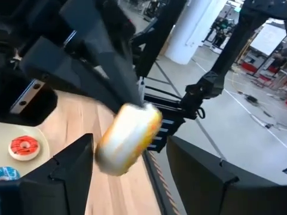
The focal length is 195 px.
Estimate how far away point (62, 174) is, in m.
0.063
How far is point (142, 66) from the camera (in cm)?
53.1
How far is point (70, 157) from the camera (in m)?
0.076
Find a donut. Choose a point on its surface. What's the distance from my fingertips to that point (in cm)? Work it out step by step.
Where the fingertips would meet: at (133, 143), depth: about 11.0 cm
Donut: at (128, 138), depth: about 9.4 cm
Ahead = object depth - fingertip depth = 9.4 - 11.0 = -1.6 cm
Right of the fingertips: about -0.4 cm
Down from the fingertips: about -0.5 cm
Total distance = sqrt(ahead^2 + right^2 + down^2) = sqrt((-1.6)^2 + (-0.4)^2 + (-0.5)^2) = 1.7 cm
